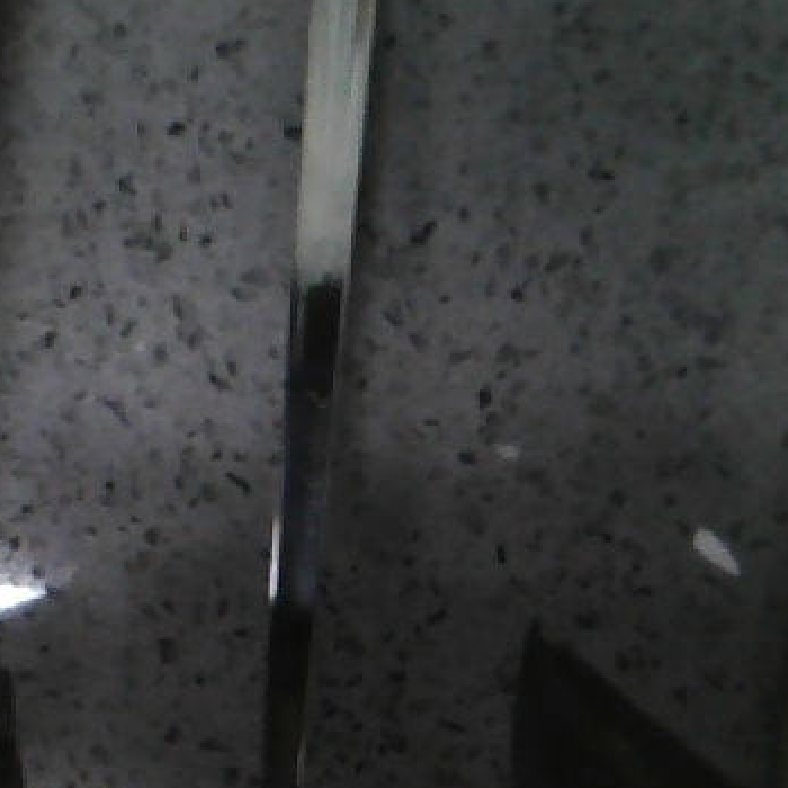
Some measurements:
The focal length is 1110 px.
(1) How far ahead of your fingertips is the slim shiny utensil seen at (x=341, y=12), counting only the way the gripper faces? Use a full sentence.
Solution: Ignoring sideways offset, the slim shiny utensil seen at (x=341, y=12) is ahead of the fingertips along the tool axis by 5.9 centimetres.
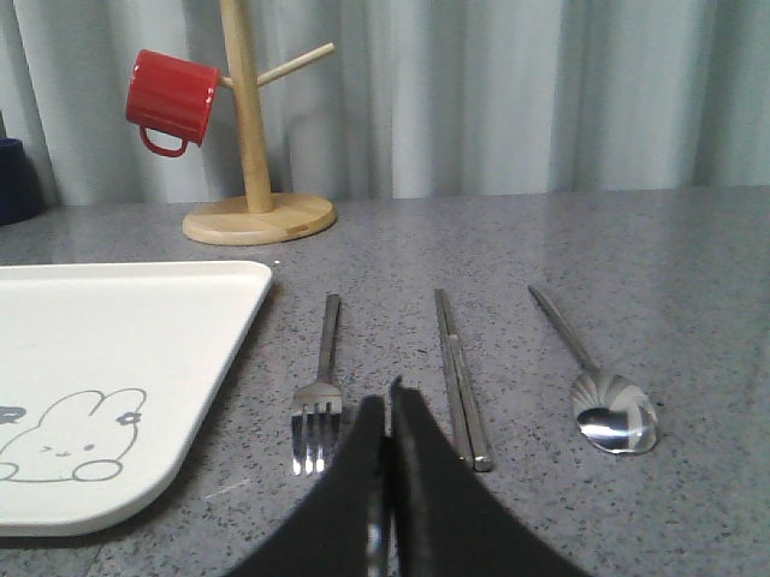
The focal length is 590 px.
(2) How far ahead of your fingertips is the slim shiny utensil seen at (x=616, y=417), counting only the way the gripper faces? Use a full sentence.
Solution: Ignoring sideways offset, the slim shiny utensil seen at (x=616, y=417) is ahead of the fingertips along the tool axis by 13.3 centimetres.
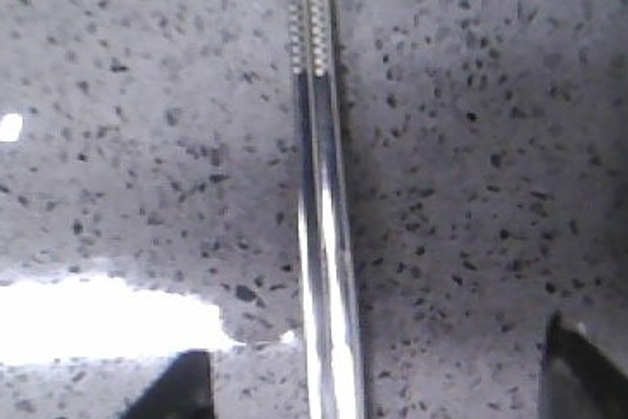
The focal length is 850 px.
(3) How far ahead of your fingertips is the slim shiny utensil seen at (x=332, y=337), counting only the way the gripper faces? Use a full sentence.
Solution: Ignoring sideways offset, the slim shiny utensil seen at (x=332, y=337) is ahead of the fingertips along the tool axis by 5.1 centimetres.
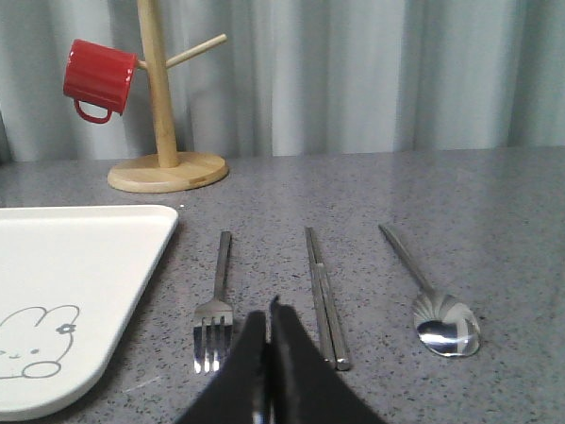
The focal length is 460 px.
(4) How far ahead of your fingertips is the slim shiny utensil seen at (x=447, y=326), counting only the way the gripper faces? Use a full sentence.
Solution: Ignoring sideways offset, the slim shiny utensil seen at (x=447, y=326) is ahead of the fingertips along the tool axis by 13.5 centimetres.
